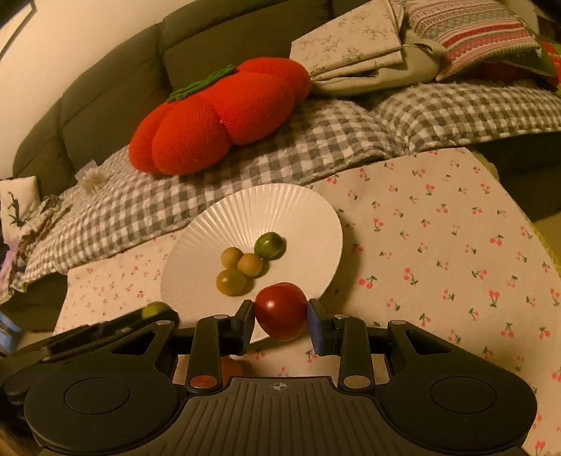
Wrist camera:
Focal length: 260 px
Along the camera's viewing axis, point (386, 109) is 0.425 m out.
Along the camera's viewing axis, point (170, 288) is 0.279 m out.
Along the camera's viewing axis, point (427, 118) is 0.327 m out.
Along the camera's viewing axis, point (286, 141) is 0.386 m out.
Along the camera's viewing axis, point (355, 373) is 0.061 m out.
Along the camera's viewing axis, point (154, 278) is 0.349 m out.
